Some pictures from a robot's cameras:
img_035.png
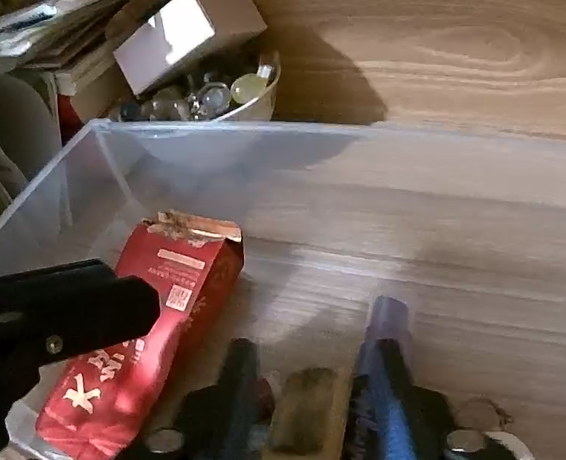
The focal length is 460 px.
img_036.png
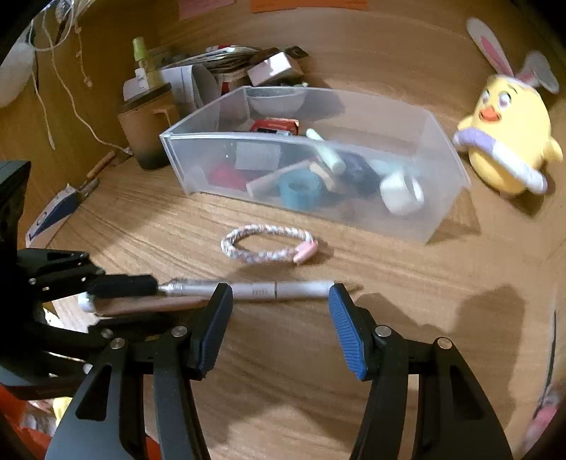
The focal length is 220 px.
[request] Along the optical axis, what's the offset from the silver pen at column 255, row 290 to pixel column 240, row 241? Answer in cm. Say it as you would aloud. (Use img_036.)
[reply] four centimetres
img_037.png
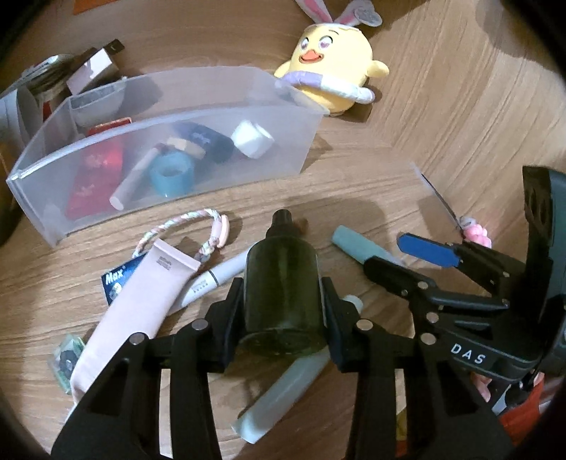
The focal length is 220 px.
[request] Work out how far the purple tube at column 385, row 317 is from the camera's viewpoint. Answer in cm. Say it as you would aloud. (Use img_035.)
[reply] eighteen centimetres
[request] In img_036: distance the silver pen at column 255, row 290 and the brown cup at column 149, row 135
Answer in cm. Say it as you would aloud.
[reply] twenty-five centimetres
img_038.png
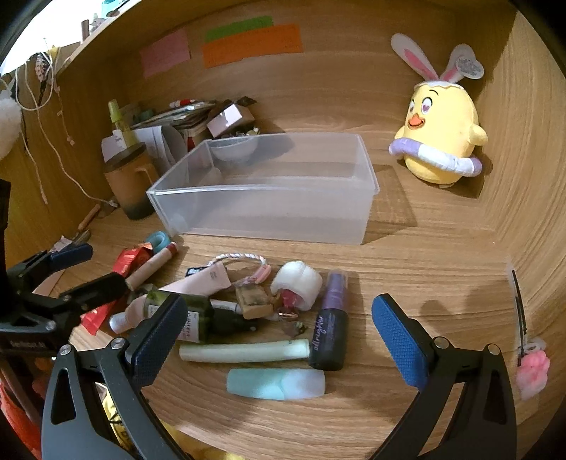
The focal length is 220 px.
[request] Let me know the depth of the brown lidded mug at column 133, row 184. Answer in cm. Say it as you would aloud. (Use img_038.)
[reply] twenty-nine centimetres
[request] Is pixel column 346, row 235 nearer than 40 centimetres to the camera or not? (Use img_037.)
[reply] yes
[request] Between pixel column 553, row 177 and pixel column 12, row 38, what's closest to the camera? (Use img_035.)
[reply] pixel column 553, row 177
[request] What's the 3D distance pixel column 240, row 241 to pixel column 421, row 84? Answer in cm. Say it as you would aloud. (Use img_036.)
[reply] thirty-eight centimetres
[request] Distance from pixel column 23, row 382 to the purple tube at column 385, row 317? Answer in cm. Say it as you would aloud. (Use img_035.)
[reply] thirteen centimetres
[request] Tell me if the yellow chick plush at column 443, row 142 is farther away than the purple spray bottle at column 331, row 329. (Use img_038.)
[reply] yes
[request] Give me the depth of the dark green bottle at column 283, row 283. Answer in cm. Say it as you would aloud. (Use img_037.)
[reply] nine centimetres
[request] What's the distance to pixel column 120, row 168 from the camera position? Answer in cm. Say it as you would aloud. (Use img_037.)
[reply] eleven centimetres
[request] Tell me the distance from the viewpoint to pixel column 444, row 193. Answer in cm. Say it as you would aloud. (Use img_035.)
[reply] eighteen centimetres
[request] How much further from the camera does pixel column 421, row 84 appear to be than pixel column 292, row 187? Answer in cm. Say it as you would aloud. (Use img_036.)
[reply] seven centimetres
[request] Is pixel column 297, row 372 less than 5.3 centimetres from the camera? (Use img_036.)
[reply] no
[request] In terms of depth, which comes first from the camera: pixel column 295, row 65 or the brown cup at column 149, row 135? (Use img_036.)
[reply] the brown cup at column 149, row 135
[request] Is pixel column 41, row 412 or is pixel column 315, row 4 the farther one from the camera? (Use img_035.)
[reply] pixel column 315, row 4
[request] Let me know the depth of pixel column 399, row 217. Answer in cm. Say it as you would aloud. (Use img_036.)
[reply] fifteen centimetres
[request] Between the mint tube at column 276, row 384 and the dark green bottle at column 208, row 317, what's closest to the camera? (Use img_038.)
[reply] the mint tube
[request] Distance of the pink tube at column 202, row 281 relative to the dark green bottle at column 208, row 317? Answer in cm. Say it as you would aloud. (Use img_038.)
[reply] four centimetres
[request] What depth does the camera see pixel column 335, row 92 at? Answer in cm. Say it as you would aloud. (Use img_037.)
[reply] twenty-six centimetres
